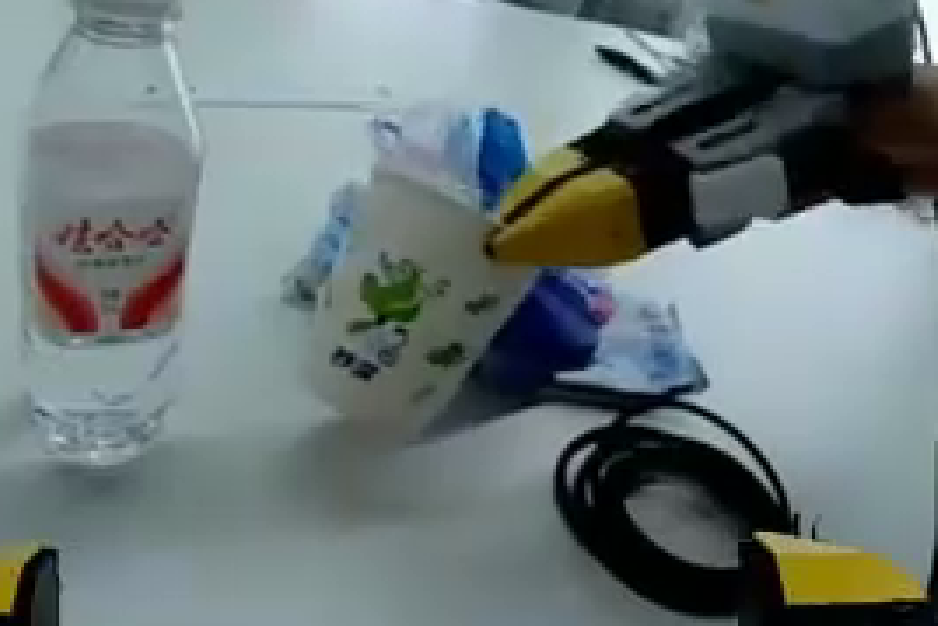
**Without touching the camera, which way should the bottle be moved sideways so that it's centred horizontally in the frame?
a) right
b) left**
a

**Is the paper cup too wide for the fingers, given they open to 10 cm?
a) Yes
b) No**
b

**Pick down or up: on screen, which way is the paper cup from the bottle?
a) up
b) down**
b

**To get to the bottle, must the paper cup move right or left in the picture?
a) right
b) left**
b

